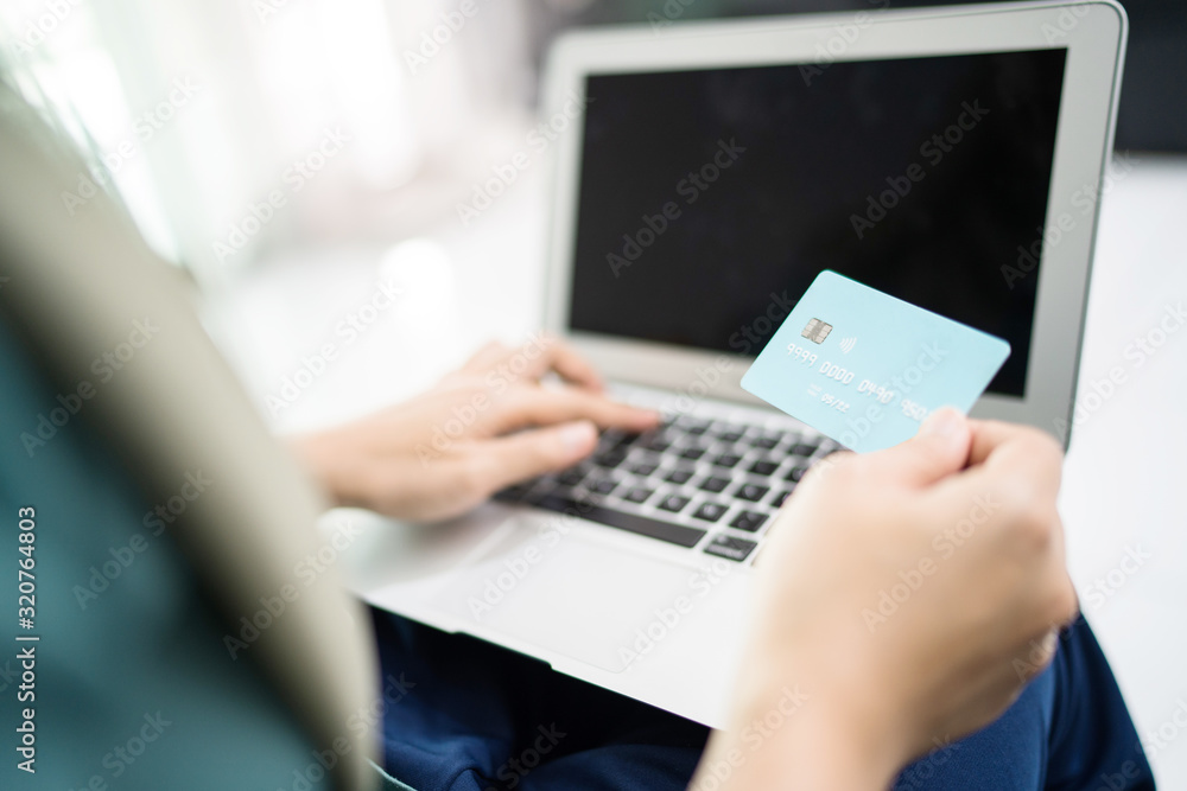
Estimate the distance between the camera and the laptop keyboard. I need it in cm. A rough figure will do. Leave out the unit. 42
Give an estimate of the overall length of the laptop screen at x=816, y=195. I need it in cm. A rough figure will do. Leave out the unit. 25
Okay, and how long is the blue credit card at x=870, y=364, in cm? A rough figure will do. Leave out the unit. 9
